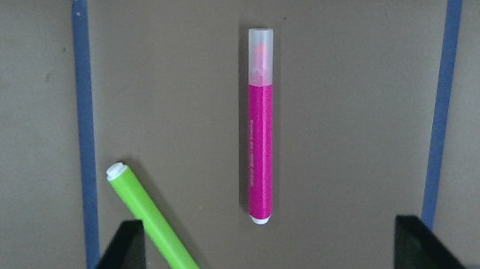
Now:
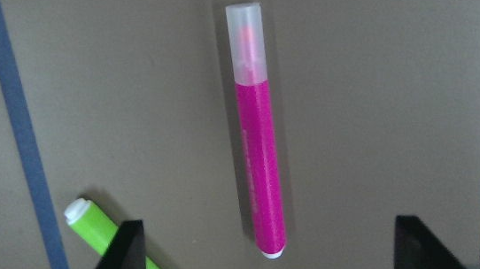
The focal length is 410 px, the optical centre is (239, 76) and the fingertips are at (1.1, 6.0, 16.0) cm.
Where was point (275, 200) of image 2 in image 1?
[267, 178]
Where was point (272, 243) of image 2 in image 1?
[261, 211]
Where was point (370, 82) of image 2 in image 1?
[344, 95]
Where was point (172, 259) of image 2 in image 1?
[182, 223]
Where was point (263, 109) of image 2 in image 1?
[266, 105]
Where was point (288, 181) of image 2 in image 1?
[277, 165]
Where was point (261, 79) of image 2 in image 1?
[268, 83]
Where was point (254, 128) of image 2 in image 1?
[259, 119]
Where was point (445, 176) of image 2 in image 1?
[394, 173]
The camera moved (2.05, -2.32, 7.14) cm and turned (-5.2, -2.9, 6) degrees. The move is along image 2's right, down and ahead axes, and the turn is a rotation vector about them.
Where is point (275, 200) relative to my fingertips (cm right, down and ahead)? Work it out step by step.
Same point in image 1: (267, 178)
Lens distortion: small
With the camera's turn undone = (267, 178) rotated by (5.2, 2.9, -6) degrees = (296, 135)
Disparity in y = 135 − 200 = -65 px
Pixels from centre = 135 − 76 = 59 px
Depth = (focal length × move down − pixels from centre × move ahead) / disparity = (410 × (-2.32) − 59 × 7.14) / (-65) = (-951.2 − 421.26) / (-65) = -1372.46 / (-65) = 21.1 cm
Right of the camera = (x − centre x) × depth / focal length = (275 − 239) × 21.1 / 410 = 1.9 cm
Down from the camera = (y − centre y) × depth / focal length = (200 − 76) × 21.1 / 410 = 6.4 cm
Offset = (right, down, depth) − fingertips = (1.9, 6.4, 21.1) − (1.1, 6.0, 16.0) = (0.8, 0.4, 5.1) cm
Between the fingers? no
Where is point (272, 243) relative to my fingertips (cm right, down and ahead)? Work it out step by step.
Same point in image 1: (261, 211)
Lens distortion: small
With the camera's turn undone = (261, 211) rotated by (5.2, 2.9, -6) degrees = (293, 167)
Disparity in y = 167 − 243 = -76 px
Pixels from centre = 167 − 76 = 91 px
Depth = (focal length × move down − pixels from centre × move ahead) / disparity = (410 × (-2.32) − 91 × 7.14) / (-76) = (-951.2 − 649.74) / (-76) = -1600.94 / (-76) = 21.1 cm
Right of the camera = (x − centre x) × depth / focal length = (272 − 239) × 21.1 / 410 = 1.7 cm
Down from the camera = (y − centre y) × depth / focal length = (243 − 76) × 21.1 / 410 = 8.6 cm
Offset = (right, down, depth) − fingertips = (1.7, 8.6, 21.1) − (1.1, 6.0, 16.0) = (0.6, 2.6, 5.1) cm
Between the fingers? no
